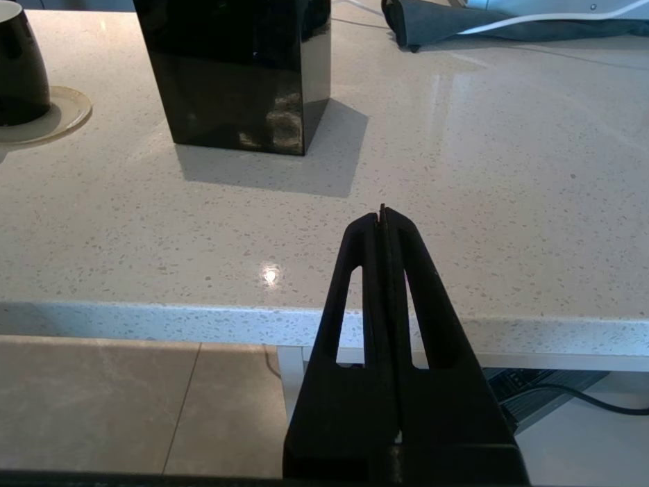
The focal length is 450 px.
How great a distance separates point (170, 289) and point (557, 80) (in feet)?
1.585

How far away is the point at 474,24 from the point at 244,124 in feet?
1.273

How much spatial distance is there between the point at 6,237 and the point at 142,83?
26.2 centimetres

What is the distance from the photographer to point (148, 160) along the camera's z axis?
39.8 centimetres

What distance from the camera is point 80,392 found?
1.162m

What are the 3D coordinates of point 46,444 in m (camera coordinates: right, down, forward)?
(-0.649, 0.472, 1.074)

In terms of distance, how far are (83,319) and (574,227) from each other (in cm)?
33.9

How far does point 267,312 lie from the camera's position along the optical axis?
27.0 cm

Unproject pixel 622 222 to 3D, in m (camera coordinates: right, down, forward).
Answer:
(0.220, -0.015, 0.318)

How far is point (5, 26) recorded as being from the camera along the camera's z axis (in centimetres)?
40.0

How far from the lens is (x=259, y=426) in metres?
1.081

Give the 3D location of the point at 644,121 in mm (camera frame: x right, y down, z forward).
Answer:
(322, -123, 433)

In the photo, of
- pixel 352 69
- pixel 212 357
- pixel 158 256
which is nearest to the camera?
pixel 158 256

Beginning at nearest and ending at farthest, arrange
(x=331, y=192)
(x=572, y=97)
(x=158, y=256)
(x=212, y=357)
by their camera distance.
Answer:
(x=158, y=256) → (x=331, y=192) → (x=572, y=97) → (x=212, y=357)

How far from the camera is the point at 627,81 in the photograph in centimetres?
50.4

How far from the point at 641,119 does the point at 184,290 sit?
0.460m

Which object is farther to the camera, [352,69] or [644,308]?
[352,69]

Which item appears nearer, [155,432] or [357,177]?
[357,177]

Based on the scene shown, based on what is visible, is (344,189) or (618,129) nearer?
(344,189)

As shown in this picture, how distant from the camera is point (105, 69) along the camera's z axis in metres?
0.553

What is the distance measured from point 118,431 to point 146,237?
0.962 m

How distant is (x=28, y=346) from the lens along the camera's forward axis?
1272mm

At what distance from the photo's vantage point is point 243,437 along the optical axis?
1.067 meters
